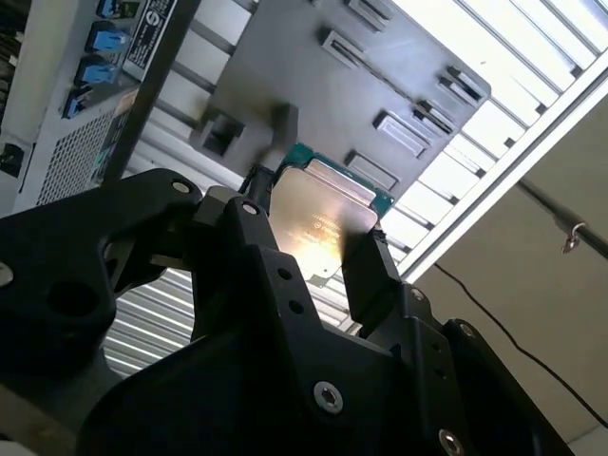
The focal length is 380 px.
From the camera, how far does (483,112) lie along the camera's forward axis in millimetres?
366

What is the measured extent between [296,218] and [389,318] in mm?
52

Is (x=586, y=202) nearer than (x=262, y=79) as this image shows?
No

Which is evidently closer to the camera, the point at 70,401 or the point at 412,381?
the point at 70,401

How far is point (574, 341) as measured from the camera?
1.764m

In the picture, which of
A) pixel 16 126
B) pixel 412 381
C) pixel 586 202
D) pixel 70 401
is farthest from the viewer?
pixel 586 202

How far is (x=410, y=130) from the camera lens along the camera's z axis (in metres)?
0.365

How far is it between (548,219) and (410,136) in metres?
1.319

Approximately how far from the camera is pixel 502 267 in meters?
1.512

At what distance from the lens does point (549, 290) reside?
1581 millimetres

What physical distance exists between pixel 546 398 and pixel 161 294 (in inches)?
91.50

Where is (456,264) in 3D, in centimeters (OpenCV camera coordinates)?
(61.5, 15.0, 150.3)

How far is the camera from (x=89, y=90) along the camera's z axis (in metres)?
0.223

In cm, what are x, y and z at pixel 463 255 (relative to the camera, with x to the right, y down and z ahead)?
(63.1, 11.0, 147.7)

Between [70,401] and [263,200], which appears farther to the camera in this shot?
[263,200]

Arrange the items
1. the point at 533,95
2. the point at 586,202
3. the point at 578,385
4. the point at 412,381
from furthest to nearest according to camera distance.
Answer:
the point at 578,385, the point at 586,202, the point at 533,95, the point at 412,381

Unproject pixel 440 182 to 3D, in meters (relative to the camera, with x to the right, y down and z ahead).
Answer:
(0.148, -0.048, 0.405)

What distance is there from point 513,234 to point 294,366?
62.39 inches

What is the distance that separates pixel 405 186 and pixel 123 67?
0.290 metres

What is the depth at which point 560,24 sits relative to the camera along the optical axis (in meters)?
0.329

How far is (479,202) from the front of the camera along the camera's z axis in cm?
41.9

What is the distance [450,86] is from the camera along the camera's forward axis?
1.061 ft

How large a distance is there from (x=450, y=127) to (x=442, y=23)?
0.090 metres
